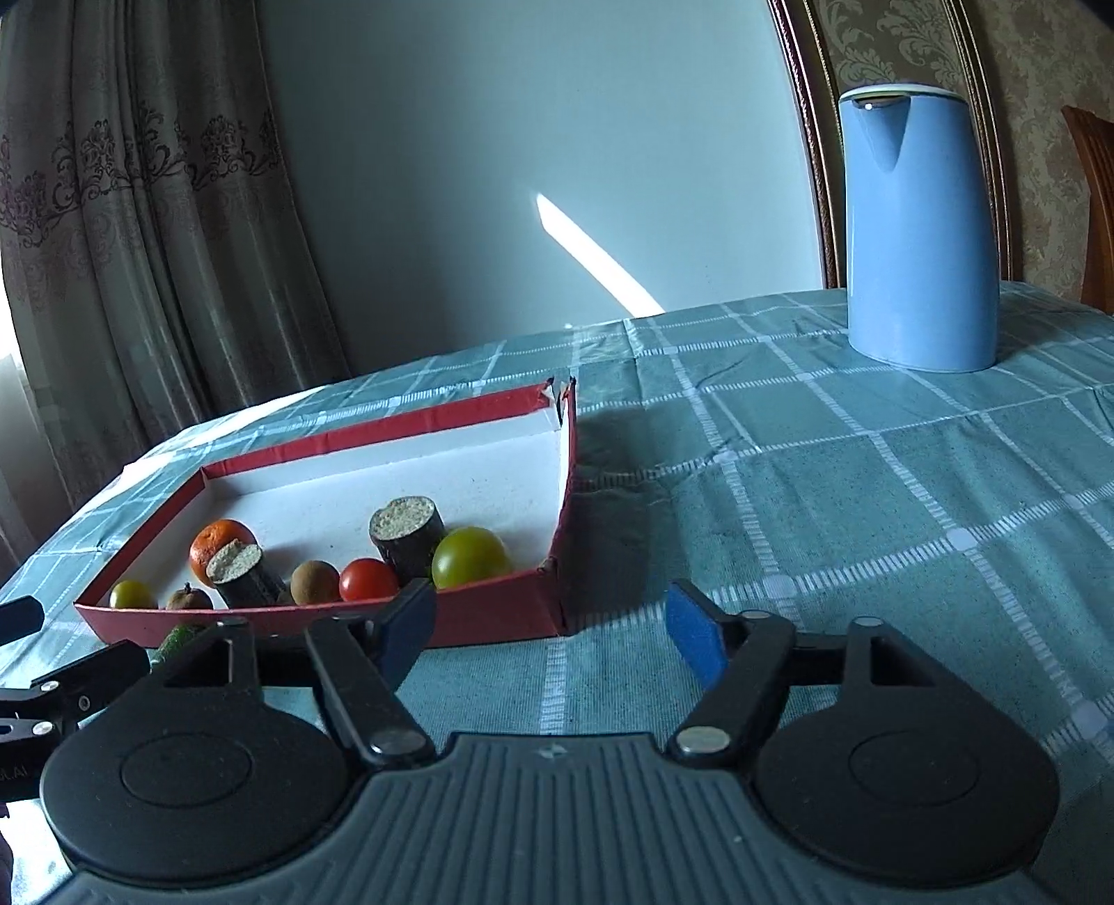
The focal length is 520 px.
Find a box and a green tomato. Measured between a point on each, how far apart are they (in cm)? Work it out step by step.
Box: at (493, 460), depth ≈ 34.1 cm
Green tomato: at (470, 554), depth ≈ 20.8 cm
Offset in the image plane ≈ 3.9 cm
Depth offset = 34.1 − 20.8 = 13.3 cm
Straight-line distance = √(offset in the image plane² + depth offset²) = √(3.9² + 13.3²) = 13.9 cm
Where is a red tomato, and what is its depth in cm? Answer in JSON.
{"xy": [365, 579], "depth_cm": 22.0}
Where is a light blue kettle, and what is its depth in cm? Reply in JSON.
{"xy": [922, 253], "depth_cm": 29.8}
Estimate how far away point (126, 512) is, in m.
0.435
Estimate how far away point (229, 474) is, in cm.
38.2
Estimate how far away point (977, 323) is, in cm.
29.8
